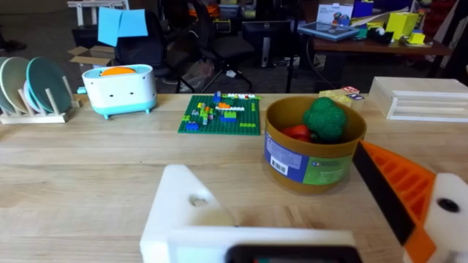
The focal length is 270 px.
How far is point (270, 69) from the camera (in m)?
3.020
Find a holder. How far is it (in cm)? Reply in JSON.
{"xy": [53, 115], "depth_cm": 53.9}
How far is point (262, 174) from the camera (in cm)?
42.3
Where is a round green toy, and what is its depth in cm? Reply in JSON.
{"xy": [326, 116], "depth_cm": 38.6}
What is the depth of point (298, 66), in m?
2.940
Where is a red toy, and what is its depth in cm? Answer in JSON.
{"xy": [297, 131], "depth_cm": 41.3}
